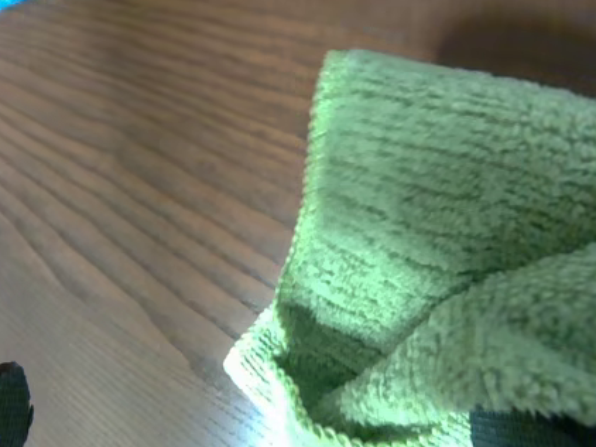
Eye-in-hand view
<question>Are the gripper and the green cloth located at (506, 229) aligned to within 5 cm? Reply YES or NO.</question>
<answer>NO</answer>
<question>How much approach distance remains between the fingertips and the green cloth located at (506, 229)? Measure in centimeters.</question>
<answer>1.1 cm</answer>
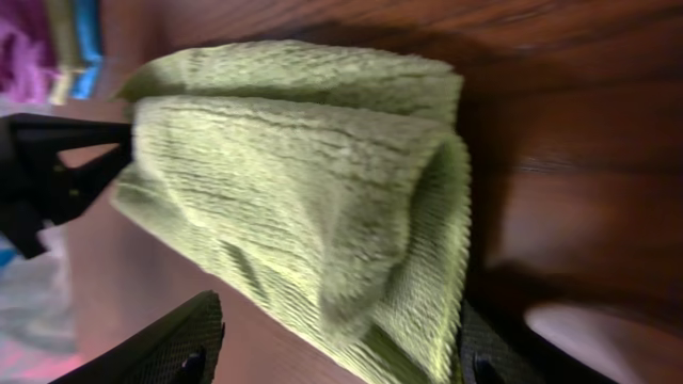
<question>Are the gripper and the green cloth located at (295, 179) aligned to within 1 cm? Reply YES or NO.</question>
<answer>NO</answer>
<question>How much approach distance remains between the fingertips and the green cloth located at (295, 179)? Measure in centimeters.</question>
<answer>2.2 cm</answer>
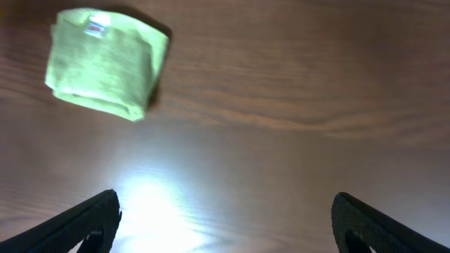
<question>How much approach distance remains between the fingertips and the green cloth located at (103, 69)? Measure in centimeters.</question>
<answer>23.0 cm</answer>
